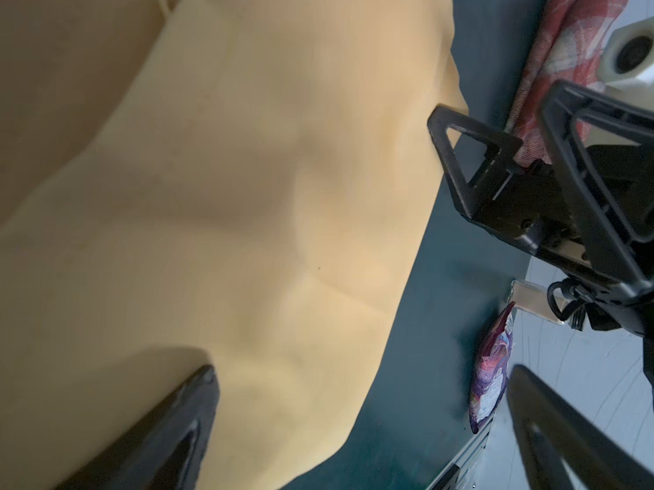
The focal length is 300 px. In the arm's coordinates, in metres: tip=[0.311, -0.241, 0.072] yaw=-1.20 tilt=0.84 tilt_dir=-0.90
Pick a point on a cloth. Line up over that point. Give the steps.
Cloth: at (601, 0)
Spot straight below the gripper: (256, 311)
Offset right in the image ≈ 0.388 m
Offset up in the image ≈ 0.211 m
Image right, in the arm's axes = (cos(yaw), sin(yaw)) = (cos(-1.20), sin(-1.20)) = (0.362, -0.932)
Image up, in the arm's axes = (-sin(yaw), cos(yaw)) = (0.932, 0.362)
Move = offset right · image right + offset up · image up = 0.388 · (0.362, -0.932) + 0.211 · (0.932, 0.362) = (0.337, -0.285) m
New position = tip + move = (0.311, -0.241) + (0.337, -0.285) = (0.648, -0.526) m
Distance to move = √(0.337² + (-0.285)²) = 0.441 m
Already lined up (within 0.02 m)? 0.441 ≥ 0.02, so no
